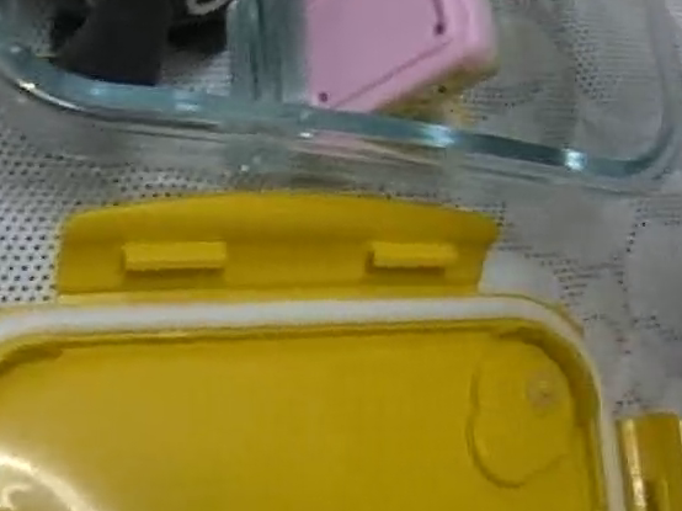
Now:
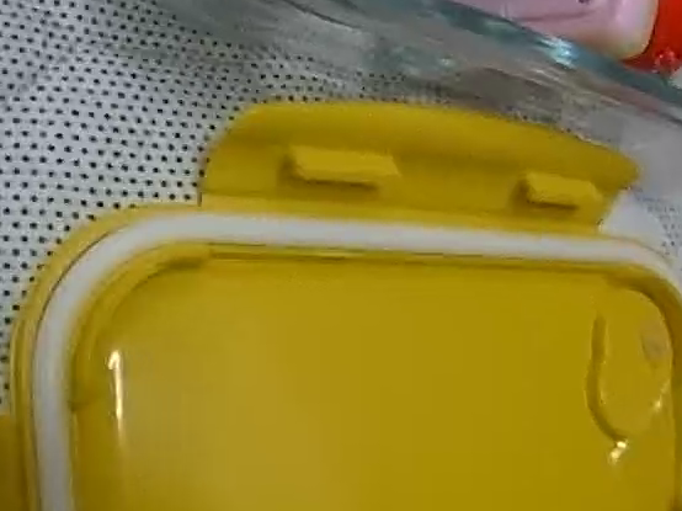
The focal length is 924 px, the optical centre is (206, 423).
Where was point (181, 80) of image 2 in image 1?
[44, 200]
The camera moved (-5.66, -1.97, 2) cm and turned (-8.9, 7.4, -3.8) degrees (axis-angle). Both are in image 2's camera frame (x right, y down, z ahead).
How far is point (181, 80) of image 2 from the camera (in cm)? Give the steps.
Match in image 1: (44, 200)
Lens distortion: too large to triangulate
Depth by eye ~ 17.8 cm
